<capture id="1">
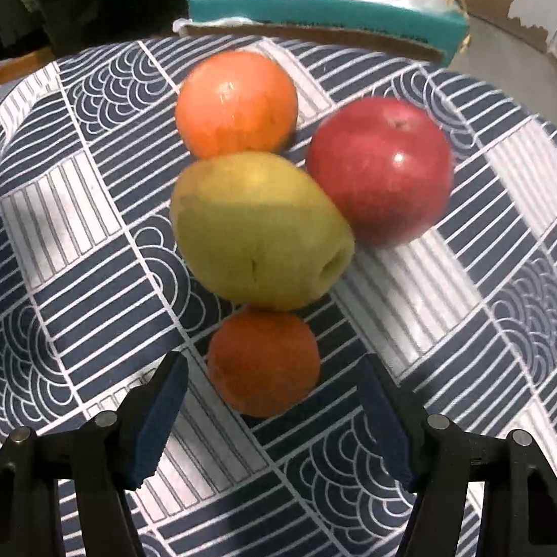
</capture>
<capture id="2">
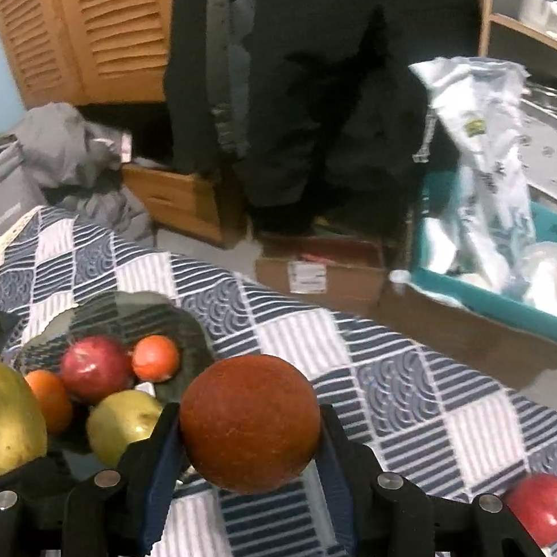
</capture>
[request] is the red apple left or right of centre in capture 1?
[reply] Right.
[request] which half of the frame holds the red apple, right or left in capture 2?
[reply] Left.
